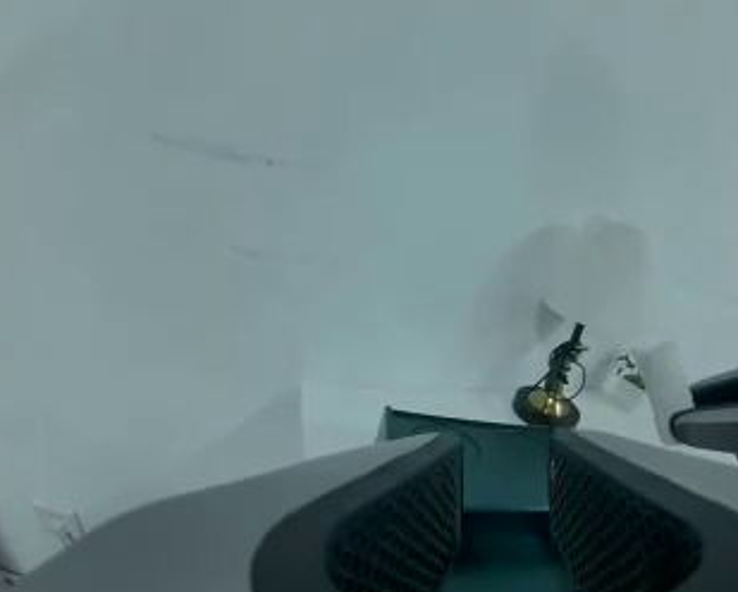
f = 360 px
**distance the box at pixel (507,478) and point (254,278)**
I get 16.8 inches.

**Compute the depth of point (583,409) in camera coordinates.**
Close to 28.3 inches.

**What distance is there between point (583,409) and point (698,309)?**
Estimated: 20.5 inches.

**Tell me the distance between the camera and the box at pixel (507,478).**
Its depth is about 15.7 inches.

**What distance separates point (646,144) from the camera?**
21.5 inches or so.

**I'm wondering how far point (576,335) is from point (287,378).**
About 19.5 inches.

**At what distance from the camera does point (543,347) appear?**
26.7 inches from the camera.

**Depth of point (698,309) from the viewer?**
Somewhere near 30.2 inches.

